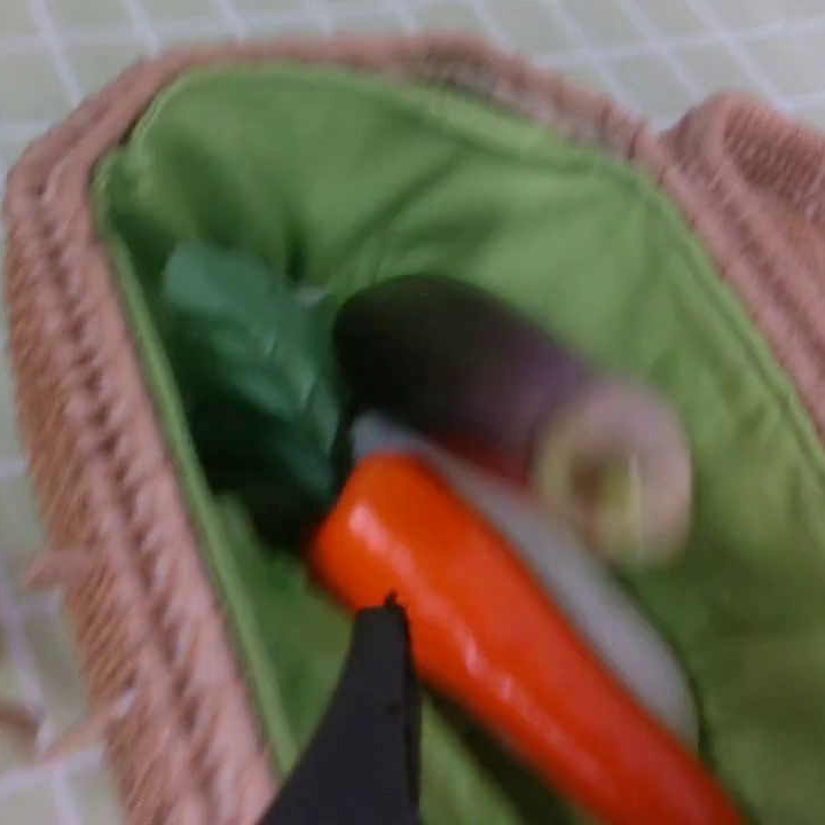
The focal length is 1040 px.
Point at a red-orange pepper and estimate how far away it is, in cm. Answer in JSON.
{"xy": [406, 542], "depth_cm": 23.7}
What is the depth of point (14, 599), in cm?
31.0
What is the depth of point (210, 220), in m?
0.264
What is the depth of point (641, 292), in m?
0.276
